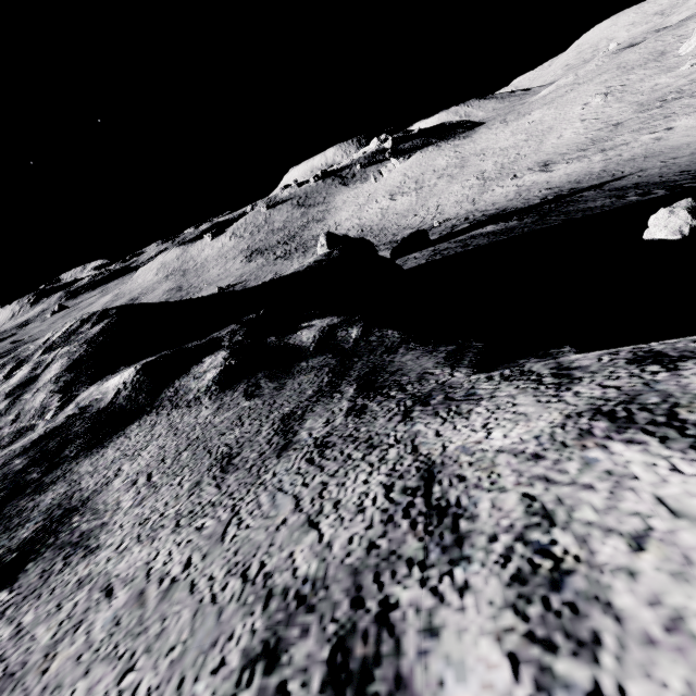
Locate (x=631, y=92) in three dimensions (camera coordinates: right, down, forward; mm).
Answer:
(31316, -28190, 38469)

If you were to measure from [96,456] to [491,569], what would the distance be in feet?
10.1

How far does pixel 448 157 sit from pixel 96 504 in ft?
239

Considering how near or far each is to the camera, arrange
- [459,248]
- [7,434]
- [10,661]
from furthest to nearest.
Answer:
[459,248] → [7,434] → [10,661]

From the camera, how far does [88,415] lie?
3537 mm

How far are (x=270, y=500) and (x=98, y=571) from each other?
816 mm

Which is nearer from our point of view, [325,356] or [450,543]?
[450,543]

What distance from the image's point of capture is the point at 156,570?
1.39 m

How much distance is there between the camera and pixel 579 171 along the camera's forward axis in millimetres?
25969

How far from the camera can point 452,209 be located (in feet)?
127

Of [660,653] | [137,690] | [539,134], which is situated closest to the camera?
[660,653]

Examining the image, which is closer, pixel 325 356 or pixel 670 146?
pixel 325 356

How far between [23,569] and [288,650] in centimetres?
171

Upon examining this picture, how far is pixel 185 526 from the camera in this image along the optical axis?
1.58 meters

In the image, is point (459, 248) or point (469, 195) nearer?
point (459, 248)

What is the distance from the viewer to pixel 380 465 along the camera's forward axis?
4.75ft

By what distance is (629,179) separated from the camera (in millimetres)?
17094

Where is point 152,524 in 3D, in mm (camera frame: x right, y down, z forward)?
(-949, 859, 1692)

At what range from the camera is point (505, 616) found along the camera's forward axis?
0.77m

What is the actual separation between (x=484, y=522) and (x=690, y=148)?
92.0 ft

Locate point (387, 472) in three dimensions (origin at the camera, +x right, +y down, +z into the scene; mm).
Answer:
(159, 498, 1391)

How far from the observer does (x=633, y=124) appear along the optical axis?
3052 centimetres

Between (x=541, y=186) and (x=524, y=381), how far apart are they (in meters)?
31.3
